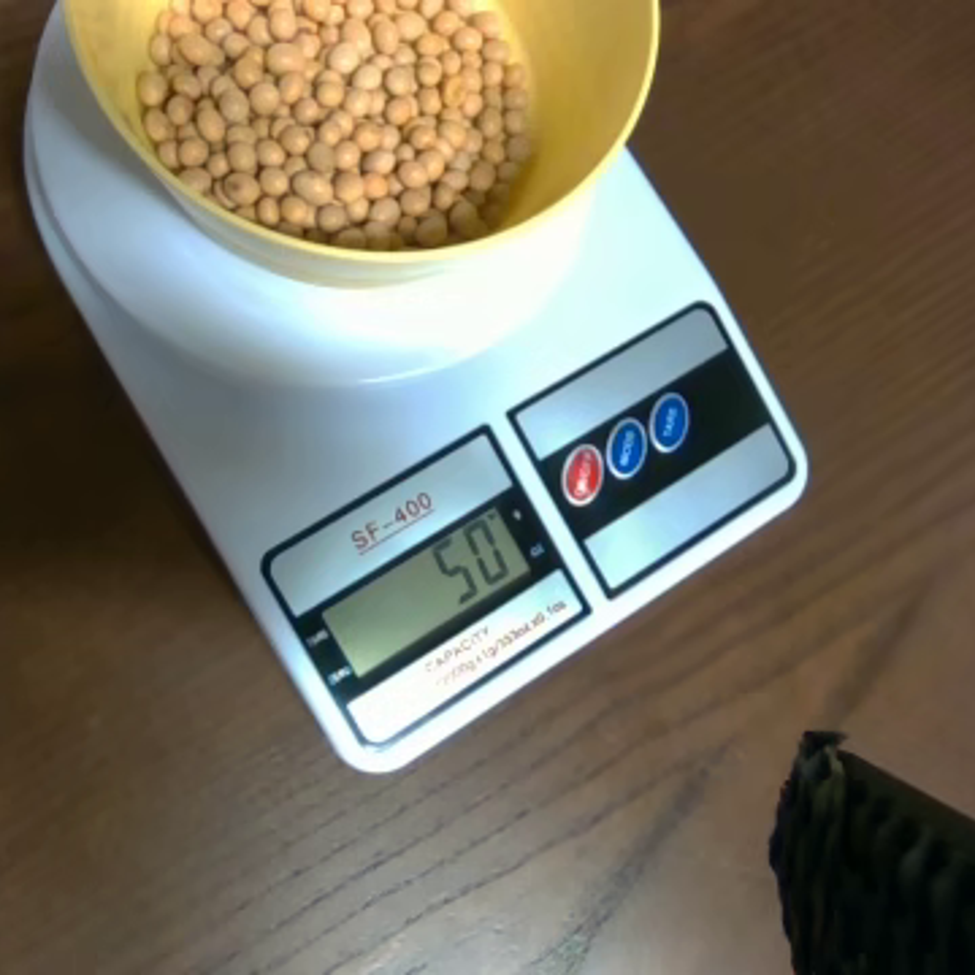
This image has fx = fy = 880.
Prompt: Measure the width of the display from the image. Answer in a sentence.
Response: Side to side, the width of the display is about 0.018m.

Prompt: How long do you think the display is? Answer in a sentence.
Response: At full length, the display measures close to 0.051m.

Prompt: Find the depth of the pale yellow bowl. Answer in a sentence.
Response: The camera sees the pale yellow bowl at a depth of 0.191m.

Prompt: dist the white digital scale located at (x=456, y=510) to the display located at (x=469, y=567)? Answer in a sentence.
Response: As the crow flies, the white digital scale located at (x=456, y=510) to the display located at (x=469, y=567) is 0.015m.

